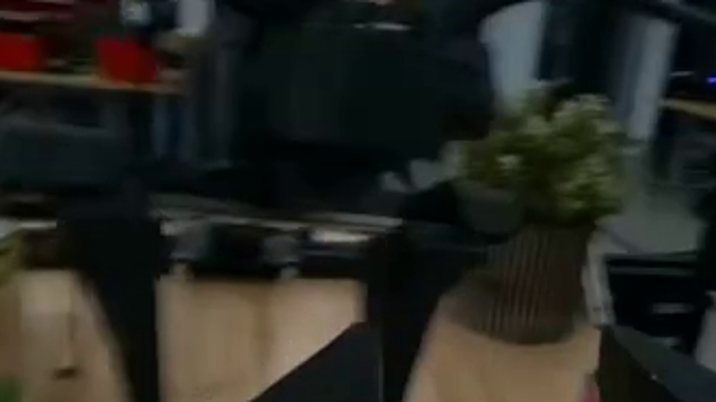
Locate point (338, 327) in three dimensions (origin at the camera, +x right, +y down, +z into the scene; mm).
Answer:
(-17, 117, 647)

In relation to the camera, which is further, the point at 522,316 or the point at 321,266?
the point at 321,266

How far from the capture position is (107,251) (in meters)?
0.214

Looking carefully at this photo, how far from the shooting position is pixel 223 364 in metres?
0.561

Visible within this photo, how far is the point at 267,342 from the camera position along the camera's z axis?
0.605m

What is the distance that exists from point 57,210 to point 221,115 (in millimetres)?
57

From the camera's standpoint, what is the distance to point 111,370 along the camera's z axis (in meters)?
0.541

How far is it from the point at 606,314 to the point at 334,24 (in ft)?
1.962

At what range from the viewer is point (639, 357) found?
0.087 m

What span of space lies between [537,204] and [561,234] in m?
0.035

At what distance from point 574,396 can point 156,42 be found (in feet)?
8.436

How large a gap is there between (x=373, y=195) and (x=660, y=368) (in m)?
0.182

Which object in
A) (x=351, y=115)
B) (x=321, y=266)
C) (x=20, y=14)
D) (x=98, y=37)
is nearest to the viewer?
(x=351, y=115)

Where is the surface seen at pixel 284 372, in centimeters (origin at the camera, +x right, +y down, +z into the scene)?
(-5.7, 13.6, 55.5)

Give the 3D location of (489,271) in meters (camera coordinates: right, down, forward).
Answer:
(0.122, 0.065, 0.636)

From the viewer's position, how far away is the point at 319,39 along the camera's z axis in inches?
7.84

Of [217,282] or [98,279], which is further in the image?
[217,282]

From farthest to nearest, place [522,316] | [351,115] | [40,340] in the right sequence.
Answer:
[522,316]
[40,340]
[351,115]

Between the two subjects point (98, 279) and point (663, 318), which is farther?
point (663, 318)

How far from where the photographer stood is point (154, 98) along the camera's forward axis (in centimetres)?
304.5

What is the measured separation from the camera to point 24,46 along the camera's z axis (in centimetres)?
294.3

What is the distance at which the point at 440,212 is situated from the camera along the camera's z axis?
26.3 cm

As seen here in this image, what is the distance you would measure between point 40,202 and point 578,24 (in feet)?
2.009
